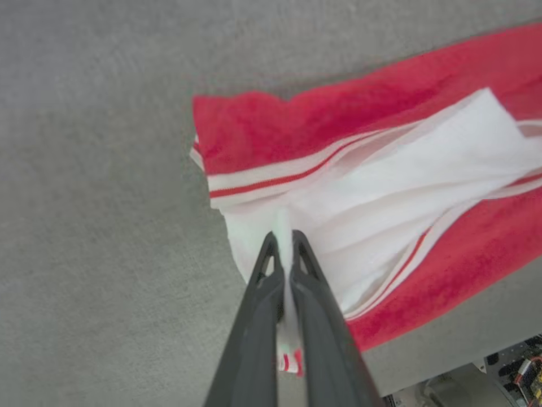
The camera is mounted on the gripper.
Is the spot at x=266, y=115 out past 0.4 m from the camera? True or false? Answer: False
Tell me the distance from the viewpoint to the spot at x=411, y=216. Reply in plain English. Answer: The range from the camera to the spot at x=411, y=216 is 18.9 cm.
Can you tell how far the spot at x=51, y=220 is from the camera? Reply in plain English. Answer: The spot at x=51, y=220 sits 19.4 cm from the camera.
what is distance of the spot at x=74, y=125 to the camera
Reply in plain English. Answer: The camera sees the spot at x=74, y=125 at a depth of 18.5 cm.
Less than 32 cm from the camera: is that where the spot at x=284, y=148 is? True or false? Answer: True
